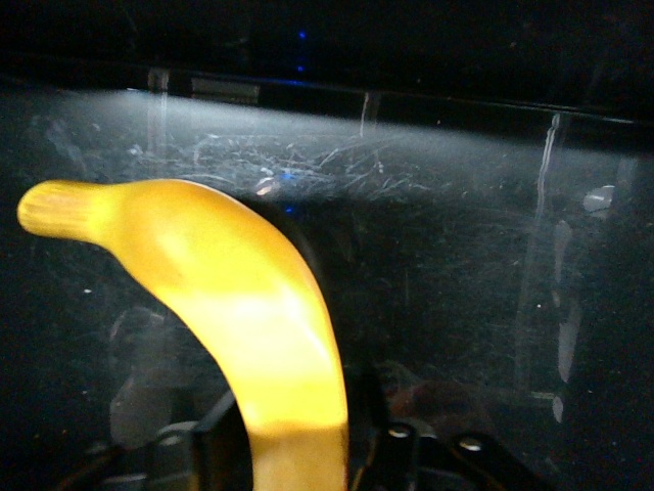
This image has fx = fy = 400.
Hey, which is nearer the camera, the spot at pixel [209, 391] or the spot at pixel [191, 287]?
The spot at pixel [191, 287]
Guess how far the spot at pixel [483, 134] is from the lens. Report lengths in centimetres.
13.5 centimetres
Does the photo show a banana? Write 1 for yes and 0 for no.
1
